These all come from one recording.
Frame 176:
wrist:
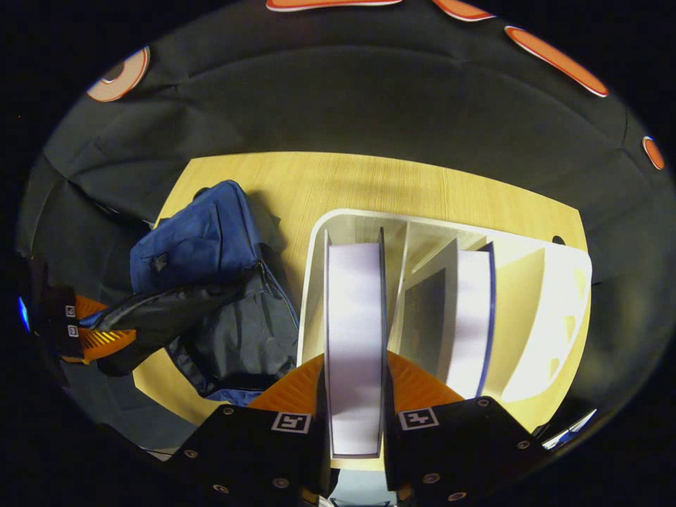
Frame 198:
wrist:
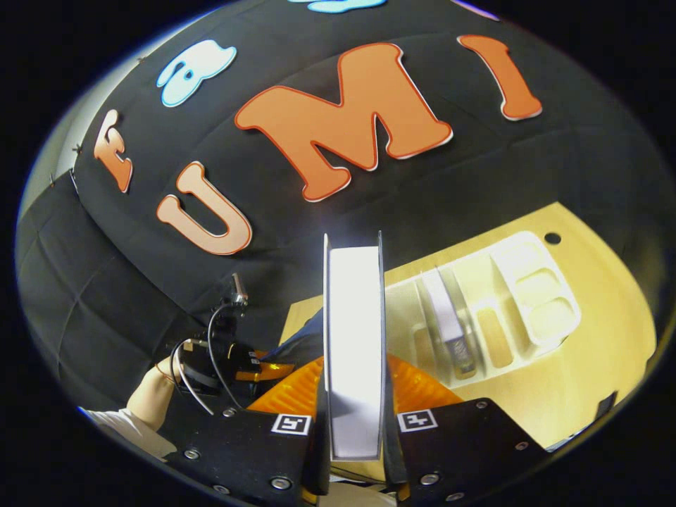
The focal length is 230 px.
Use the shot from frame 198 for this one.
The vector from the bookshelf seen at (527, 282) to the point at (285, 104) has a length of 23.5 inches.
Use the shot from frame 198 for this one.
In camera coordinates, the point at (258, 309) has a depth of 31.1 inches.
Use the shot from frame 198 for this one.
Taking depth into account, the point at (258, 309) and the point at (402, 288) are 22.2 inches apart.
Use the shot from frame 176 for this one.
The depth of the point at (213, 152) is 16.1 inches.
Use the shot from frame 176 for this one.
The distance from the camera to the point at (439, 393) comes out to 3.1 inches.
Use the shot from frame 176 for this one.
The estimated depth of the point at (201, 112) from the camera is 10.3 inches.
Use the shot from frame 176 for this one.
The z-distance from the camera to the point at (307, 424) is 2.3 inches.
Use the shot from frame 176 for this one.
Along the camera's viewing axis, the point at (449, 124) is 10.5 inches out.
